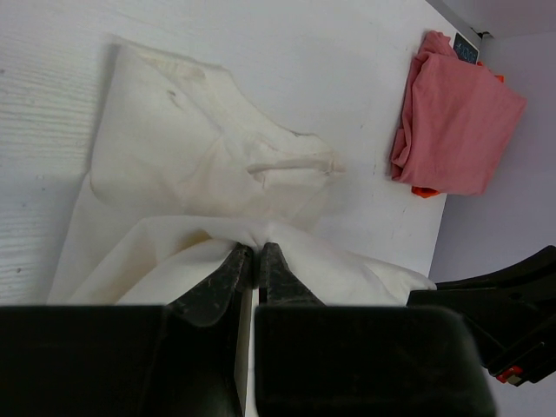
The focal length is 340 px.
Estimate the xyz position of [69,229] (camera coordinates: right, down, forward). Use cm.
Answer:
(-13.5, 1.2, 22.6)

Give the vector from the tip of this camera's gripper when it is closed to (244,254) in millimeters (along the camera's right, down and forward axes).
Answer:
(-4, -1, -25)

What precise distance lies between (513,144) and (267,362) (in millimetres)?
744

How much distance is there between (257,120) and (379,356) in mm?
295

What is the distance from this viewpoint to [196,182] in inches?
11.01

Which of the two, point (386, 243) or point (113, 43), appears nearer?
point (113, 43)

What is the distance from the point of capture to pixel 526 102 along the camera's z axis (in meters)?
0.58

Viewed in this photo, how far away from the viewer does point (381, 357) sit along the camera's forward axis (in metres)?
0.03

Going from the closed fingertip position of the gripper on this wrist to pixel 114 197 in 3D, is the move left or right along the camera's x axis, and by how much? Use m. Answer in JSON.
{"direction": "left", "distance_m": 0.106}

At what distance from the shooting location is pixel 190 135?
0.27m

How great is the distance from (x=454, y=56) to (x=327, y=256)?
1.516 ft

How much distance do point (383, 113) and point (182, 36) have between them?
0.29 meters

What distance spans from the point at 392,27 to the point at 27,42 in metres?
0.39

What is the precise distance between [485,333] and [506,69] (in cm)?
56.7

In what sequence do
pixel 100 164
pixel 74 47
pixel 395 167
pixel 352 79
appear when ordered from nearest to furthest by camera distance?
pixel 74 47
pixel 100 164
pixel 352 79
pixel 395 167

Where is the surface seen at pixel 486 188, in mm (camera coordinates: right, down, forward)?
(413, -45, 647)

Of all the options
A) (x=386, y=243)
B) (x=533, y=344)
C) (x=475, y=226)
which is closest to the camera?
(x=533, y=344)

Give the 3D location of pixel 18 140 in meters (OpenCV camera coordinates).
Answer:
(-0.148, -0.042, 0.197)

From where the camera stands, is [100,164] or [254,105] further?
[254,105]

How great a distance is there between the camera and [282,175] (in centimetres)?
34.6

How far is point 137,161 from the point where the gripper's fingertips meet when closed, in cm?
14.3

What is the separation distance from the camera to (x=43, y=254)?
21.9 cm

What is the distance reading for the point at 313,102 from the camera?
1.155ft

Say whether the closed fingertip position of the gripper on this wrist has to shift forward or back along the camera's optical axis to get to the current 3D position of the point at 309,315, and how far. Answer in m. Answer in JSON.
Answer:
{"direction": "back", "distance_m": 0.116}

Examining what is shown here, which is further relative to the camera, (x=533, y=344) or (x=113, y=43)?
(x=533, y=344)

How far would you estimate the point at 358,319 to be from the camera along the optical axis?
0.03 m

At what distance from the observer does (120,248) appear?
0.670 ft
